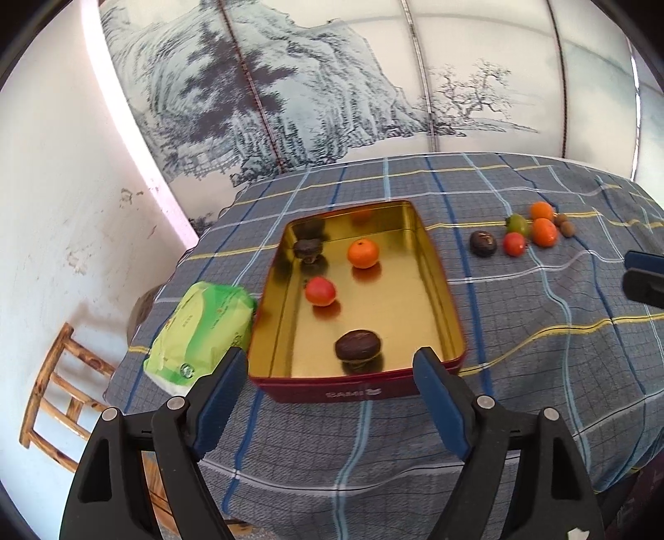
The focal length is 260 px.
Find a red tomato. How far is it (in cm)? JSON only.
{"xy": [319, 291], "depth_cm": 27.1}
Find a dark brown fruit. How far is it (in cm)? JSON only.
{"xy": [482, 242], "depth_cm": 27.1}
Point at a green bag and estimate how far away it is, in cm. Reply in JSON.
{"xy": [211, 321], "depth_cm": 24.0}
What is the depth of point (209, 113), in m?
0.62
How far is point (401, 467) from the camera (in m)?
0.13
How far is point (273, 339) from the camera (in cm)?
25.5
